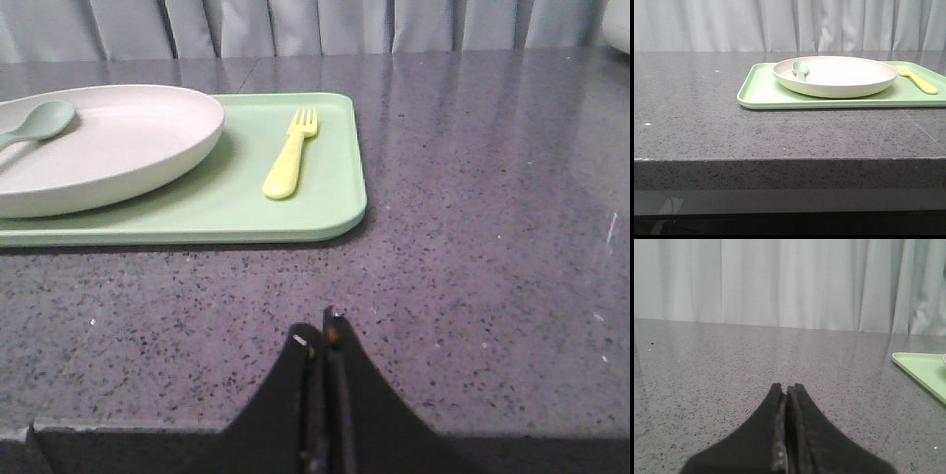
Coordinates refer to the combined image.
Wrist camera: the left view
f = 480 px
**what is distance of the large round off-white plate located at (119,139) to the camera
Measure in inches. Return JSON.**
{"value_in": 17.1}

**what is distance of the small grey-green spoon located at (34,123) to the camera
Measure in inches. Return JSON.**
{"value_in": 17.2}

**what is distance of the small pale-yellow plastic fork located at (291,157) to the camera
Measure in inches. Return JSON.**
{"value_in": 14.5}

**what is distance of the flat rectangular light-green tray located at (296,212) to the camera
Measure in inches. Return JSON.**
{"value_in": 12.2}

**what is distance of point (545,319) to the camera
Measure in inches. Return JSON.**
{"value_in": 8.7}

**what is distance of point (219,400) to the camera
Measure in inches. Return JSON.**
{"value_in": 7.4}

